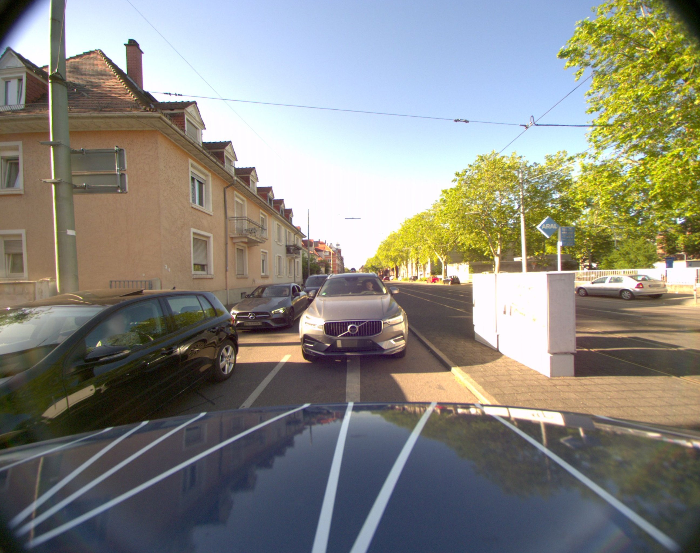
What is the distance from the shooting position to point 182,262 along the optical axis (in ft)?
34.4

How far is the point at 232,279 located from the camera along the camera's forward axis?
1468cm

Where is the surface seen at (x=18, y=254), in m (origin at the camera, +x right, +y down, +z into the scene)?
(-12.78, -0.96, 9.45)

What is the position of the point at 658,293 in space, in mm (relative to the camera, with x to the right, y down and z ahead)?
(16484, 787, 13190)

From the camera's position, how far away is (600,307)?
10.7 m

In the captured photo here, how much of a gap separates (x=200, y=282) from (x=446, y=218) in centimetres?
3045

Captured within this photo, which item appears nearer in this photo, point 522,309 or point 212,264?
point 522,309

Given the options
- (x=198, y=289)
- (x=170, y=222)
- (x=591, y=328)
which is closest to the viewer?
(x=591, y=328)

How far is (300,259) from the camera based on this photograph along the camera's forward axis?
3363 centimetres

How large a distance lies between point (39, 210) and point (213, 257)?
5.95m

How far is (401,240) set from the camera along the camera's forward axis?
59461mm

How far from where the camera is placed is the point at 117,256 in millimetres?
9204

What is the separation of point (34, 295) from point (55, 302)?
0.53 m

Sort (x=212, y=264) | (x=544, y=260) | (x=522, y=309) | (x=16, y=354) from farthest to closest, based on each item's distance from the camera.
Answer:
(x=544, y=260) > (x=212, y=264) > (x=522, y=309) > (x=16, y=354)

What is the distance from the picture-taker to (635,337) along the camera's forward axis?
222 inches

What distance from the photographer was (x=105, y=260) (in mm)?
9223

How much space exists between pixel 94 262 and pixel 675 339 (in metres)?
17.3

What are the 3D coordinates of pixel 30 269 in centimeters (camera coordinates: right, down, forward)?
(-1209, -36, 925)

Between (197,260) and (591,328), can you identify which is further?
(197,260)

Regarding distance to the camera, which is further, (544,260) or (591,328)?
(544,260)

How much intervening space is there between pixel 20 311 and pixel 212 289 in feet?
22.5

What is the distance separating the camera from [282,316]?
7347mm

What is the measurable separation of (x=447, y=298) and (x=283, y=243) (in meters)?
17.3
